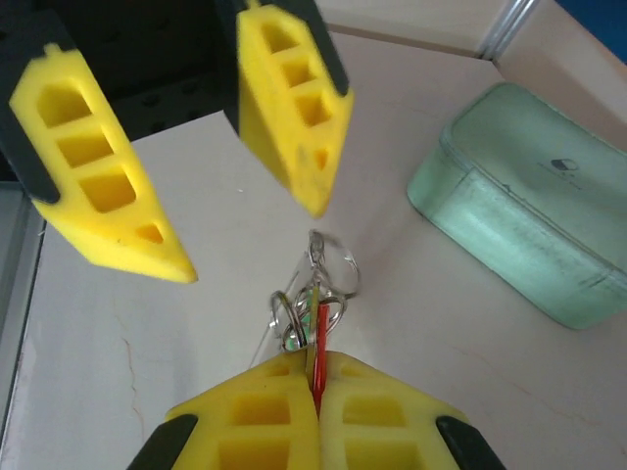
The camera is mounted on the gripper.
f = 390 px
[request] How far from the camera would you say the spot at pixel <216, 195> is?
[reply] 37.7 centimetres
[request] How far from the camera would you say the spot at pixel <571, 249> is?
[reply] 35.3 centimetres
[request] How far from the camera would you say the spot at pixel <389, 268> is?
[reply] 38.4 centimetres
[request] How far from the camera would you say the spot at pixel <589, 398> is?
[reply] 36.0 centimetres
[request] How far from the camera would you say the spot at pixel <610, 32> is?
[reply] 58.8 centimetres
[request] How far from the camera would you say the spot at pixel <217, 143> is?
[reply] 41.9 centimetres
